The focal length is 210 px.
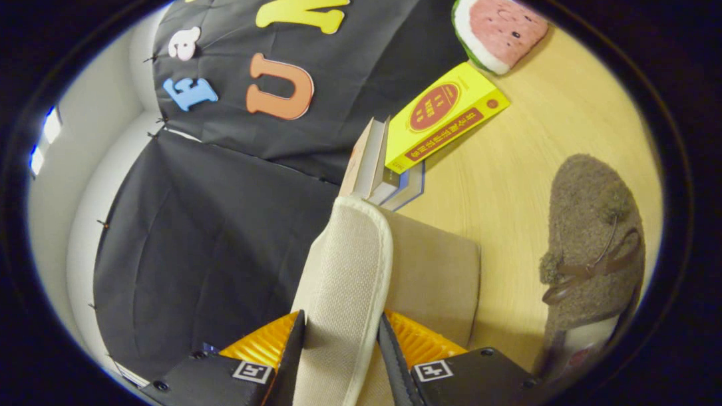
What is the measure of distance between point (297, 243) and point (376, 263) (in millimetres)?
932

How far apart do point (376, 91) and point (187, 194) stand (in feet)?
3.747

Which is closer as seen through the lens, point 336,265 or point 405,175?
point 336,265

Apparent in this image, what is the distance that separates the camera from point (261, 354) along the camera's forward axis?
6.5cm

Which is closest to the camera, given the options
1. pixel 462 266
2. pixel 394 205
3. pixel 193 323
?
pixel 462 266

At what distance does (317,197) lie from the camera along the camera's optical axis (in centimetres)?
106.0

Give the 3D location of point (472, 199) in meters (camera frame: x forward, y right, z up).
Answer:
(0.274, 0.157, 0.008)

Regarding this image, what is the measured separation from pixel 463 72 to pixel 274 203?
1003 mm

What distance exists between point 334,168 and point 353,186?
0.608 metres

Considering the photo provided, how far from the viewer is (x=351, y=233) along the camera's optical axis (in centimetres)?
13.4

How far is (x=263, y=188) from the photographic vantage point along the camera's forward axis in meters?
1.027

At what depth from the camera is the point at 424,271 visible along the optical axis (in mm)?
156

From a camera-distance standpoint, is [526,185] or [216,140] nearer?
[526,185]

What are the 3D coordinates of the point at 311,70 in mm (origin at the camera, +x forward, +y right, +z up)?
(594, -162, 533)

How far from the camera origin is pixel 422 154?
0.375m

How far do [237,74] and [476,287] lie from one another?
1.054 m

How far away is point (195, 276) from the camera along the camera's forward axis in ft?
2.641

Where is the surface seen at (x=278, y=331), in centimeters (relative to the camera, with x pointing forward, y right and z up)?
(9.0, -4.4, -8.0)

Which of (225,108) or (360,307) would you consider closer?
(360,307)

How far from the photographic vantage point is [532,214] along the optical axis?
6.72 inches

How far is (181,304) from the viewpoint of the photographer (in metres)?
0.691

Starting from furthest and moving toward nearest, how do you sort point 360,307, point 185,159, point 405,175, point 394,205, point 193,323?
1. point 185,159
2. point 193,323
3. point 394,205
4. point 405,175
5. point 360,307

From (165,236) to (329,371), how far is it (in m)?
1.313
